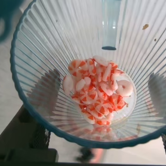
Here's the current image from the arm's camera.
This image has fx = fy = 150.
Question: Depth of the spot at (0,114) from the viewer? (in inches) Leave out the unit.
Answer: 12.2

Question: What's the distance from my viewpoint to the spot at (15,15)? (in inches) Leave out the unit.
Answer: 9.0

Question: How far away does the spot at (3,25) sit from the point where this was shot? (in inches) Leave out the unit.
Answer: 9.1

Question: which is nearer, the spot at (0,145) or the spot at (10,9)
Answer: spot at (0,145)

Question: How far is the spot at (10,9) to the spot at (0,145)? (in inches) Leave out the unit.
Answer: 8.5

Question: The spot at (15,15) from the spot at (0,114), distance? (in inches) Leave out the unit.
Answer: 7.7

